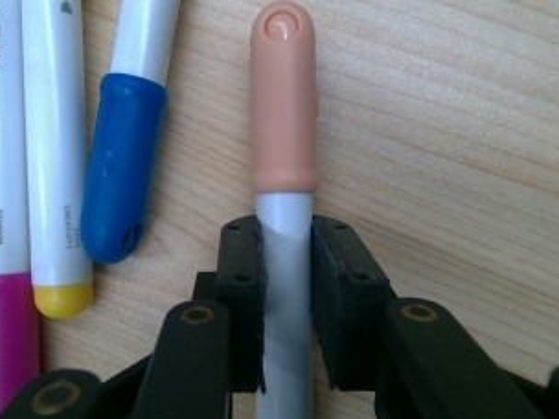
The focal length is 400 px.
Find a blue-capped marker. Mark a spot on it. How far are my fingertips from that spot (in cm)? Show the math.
Where the fingertips would meet: pixel (280, 243), depth ≈ 11.2 cm
Blue-capped marker: pixel (131, 105), depth ≈ 9.8 cm
Forward = object depth − fingertip depth = 9.8 − 11.2 = -1.4 cm
Right of the fingertips ≈ -3.8 cm
Down from the fingertips ≈ -3.5 cm
Straight-line distance = √(forward² + right² + down²) = √((-1.4)² + (-3.8)² + (-3.5)²) = 5.4 cm
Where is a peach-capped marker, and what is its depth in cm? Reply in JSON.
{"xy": [284, 90], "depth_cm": 8.1}
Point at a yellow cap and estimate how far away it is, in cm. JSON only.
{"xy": [61, 300], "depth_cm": 10.3}
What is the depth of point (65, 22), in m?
0.102
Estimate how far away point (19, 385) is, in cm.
10.4
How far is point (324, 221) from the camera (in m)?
0.088
